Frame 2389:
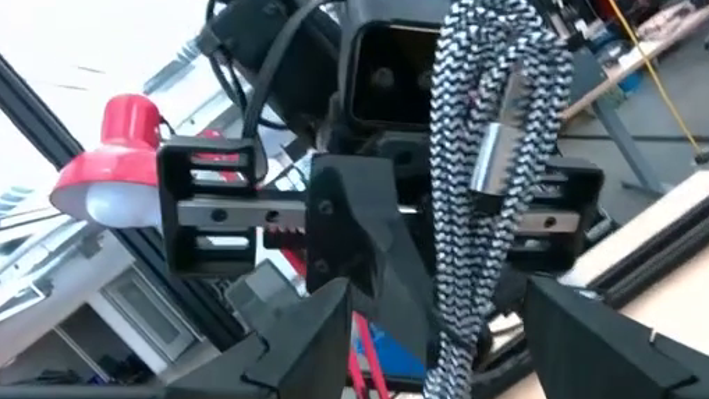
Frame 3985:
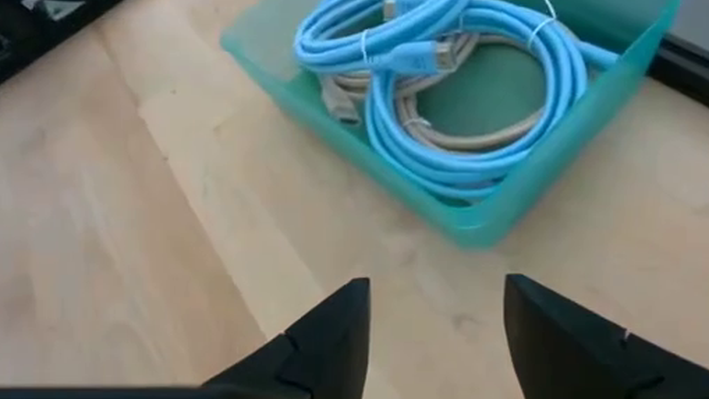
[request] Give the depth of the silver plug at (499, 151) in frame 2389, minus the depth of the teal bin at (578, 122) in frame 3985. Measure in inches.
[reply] -5.2in
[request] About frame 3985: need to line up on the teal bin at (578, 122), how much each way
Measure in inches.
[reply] right by 3.5in, then up by 0.8in
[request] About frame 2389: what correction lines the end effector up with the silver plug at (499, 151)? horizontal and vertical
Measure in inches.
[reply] right by 0.6in, then up by 1.3in
